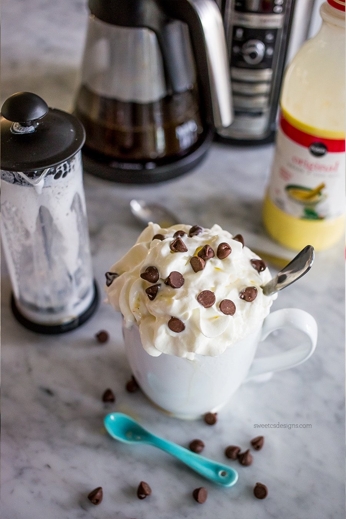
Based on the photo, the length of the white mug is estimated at 10.8 centimeters.
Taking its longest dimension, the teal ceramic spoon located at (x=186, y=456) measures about 9.0 centimeters.
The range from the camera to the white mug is 45.6 centimeters.
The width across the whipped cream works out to 9.3 centimeters.
